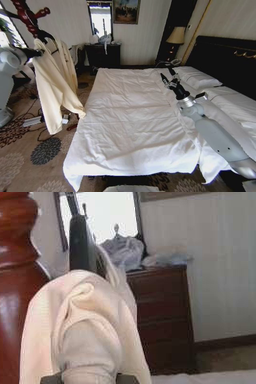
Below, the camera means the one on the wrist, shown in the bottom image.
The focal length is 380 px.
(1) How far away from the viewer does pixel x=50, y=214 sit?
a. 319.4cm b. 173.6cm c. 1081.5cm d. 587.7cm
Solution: a.
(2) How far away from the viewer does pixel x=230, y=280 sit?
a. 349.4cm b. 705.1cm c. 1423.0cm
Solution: a.
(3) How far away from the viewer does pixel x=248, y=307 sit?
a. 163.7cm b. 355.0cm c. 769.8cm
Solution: b.
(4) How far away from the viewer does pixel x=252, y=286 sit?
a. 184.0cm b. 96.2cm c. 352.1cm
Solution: c.
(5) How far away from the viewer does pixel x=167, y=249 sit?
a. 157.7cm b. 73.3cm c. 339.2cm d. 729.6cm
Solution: c.
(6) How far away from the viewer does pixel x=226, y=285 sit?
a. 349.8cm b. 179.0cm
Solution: a.
